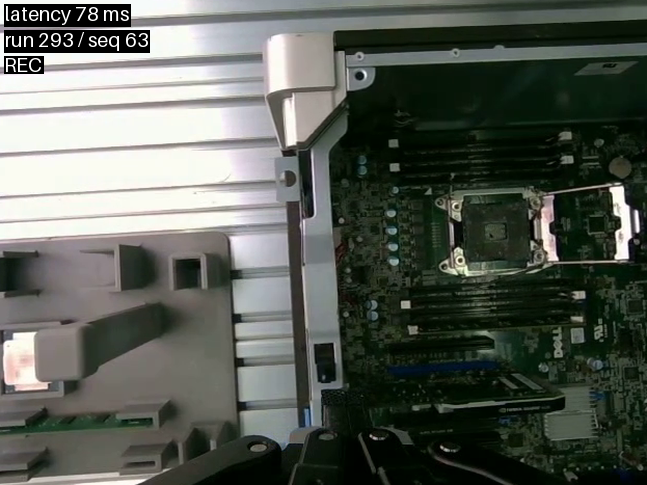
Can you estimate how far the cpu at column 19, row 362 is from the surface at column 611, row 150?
547 millimetres
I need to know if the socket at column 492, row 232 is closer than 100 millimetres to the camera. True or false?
false
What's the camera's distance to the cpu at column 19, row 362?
344 millimetres
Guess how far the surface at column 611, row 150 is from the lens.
366 millimetres
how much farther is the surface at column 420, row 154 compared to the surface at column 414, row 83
115 millimetres
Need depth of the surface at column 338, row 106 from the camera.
213 millimetres
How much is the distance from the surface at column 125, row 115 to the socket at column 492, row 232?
346 millimetres
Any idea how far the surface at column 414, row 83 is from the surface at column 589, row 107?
177 millimetres
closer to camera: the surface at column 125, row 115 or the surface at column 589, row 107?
the surface at column 589, row 107
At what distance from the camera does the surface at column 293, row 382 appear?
370 millimetres
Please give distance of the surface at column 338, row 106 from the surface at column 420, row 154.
164 millimetres
